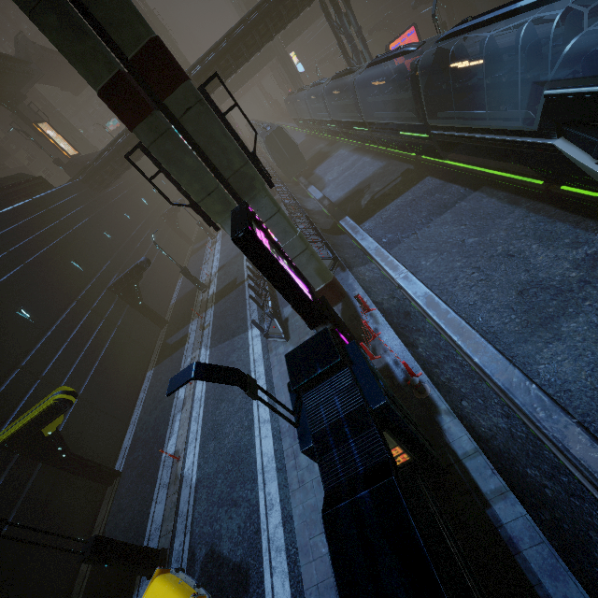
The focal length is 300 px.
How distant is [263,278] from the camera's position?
16625 mm

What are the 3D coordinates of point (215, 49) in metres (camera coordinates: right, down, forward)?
(-6.83, -20.40, 24.41)

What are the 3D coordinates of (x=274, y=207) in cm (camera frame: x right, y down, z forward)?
(-86, -315, 1034)

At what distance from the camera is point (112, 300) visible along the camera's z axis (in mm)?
21266

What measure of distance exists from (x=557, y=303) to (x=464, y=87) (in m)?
8.54

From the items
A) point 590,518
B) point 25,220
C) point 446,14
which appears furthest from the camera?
point 446,14

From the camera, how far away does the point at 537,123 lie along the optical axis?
29.9ft

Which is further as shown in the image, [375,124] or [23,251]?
[375,124]

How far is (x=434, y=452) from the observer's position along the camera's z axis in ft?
21.2

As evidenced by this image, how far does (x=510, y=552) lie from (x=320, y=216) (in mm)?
20489

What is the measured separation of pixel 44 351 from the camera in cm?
1498

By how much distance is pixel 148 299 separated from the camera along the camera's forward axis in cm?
2511

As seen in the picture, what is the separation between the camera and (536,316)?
886 centimetres

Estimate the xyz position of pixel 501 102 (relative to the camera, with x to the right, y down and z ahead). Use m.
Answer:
(8.31, -8.08, 12.28)

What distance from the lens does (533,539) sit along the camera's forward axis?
5277 millimetres

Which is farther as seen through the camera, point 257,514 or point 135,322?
point 135,322

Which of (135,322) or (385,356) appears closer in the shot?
(385,356)

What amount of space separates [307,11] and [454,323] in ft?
190

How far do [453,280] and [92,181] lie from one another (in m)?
30.3

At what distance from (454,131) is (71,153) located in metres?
40.5

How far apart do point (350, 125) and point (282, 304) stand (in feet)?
59.6

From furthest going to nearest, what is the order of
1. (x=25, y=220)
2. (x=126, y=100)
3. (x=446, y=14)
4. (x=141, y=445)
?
(x=446, y=14), (x=25, y=220), (x=141, y=445), (x=126, y=100)

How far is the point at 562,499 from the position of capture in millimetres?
5973
